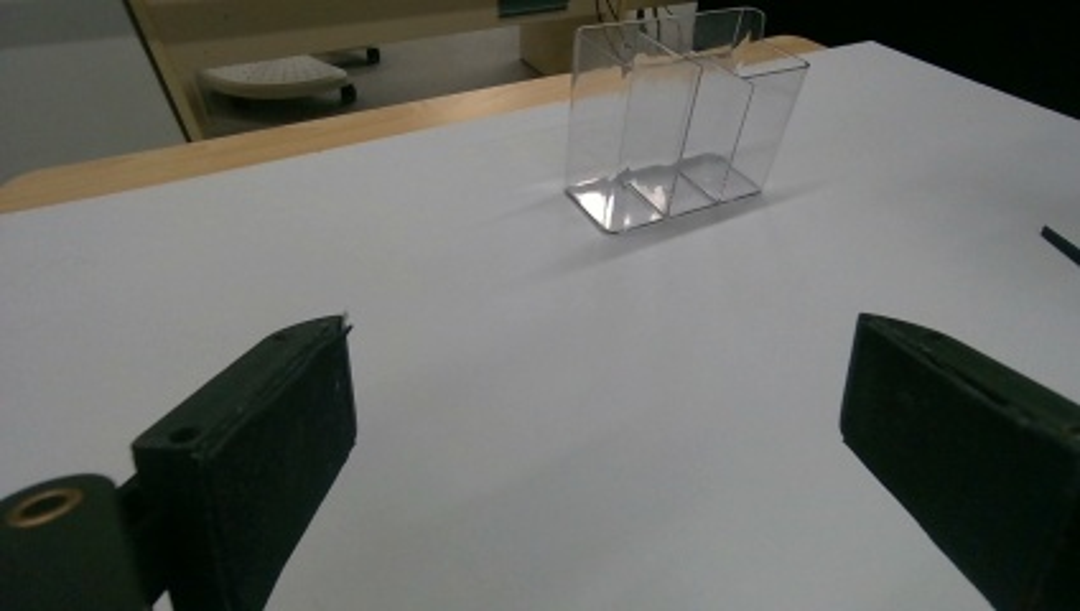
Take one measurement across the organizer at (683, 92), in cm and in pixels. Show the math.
True span ≈ 13.2 cm
Edge pixels: (570, 132), (790, 108)
Span in pixels = √((790 - 570)² + (132 - 108)²) = 221 px
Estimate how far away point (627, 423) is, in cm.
23.3
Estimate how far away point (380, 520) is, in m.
0.20
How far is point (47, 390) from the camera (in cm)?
23.4
